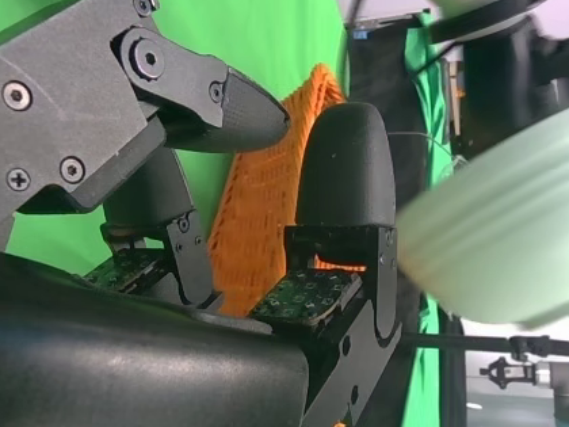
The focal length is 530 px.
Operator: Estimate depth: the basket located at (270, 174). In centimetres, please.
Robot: Depth: 42.1 cm.
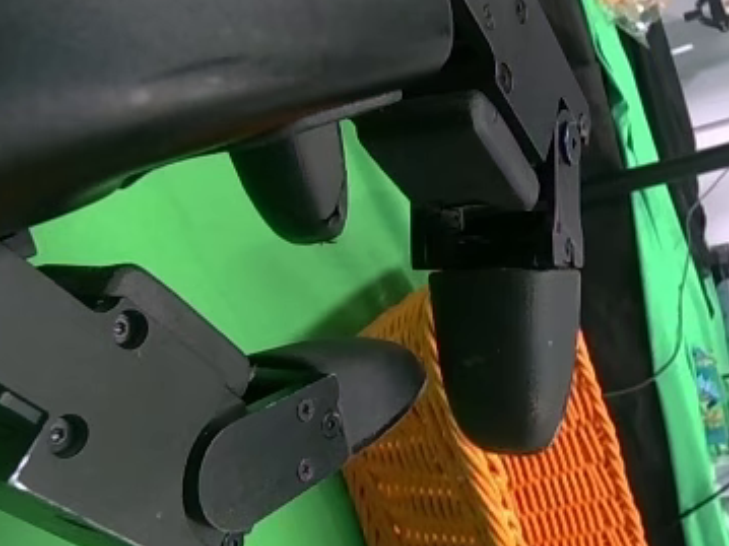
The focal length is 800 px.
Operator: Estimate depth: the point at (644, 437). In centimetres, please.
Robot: Depth: 90.9 cm.
